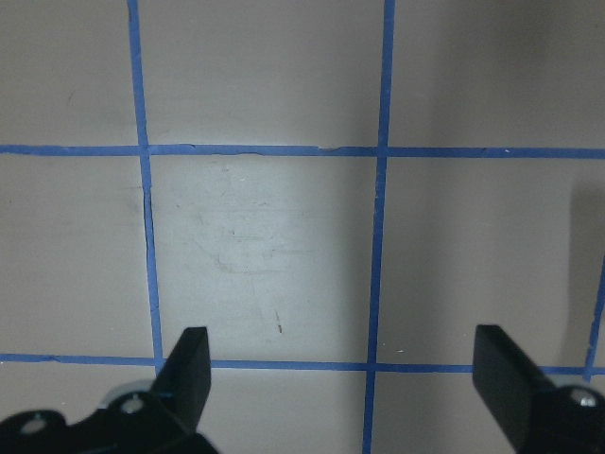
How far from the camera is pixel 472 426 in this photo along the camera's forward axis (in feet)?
1.657

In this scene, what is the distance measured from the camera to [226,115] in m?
0.435

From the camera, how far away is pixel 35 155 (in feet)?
1.469

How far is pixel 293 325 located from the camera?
0.483 meters

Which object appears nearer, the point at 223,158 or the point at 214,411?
the point at 223,158

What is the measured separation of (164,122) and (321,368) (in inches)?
12.19

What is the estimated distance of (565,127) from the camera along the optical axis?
0.429m

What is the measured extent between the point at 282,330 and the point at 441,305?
0.174 m

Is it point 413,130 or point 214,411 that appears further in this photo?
point 214,411

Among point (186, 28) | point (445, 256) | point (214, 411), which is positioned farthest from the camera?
point (214, 411)

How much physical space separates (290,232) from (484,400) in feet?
1.107

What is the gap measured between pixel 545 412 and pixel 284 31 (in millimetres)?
395

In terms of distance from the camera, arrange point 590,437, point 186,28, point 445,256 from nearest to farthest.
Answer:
point 590,437 → point 186,28 → point 445,256

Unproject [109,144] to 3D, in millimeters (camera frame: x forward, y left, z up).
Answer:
(444, 202, 82)

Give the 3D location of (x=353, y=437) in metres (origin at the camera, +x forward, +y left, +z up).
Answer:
(0.512, -0.050, -0.246)

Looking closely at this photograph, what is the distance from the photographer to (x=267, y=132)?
0.437 m

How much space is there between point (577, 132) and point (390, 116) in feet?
0.598

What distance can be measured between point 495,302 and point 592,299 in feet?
0.333

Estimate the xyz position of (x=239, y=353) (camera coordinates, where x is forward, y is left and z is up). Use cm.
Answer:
(49.1, 7.8, -14.2)

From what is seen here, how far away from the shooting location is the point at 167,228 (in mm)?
461

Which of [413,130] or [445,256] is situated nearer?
[413,130]

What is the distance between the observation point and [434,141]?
43.5 centimetres

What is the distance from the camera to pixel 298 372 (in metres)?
0.495
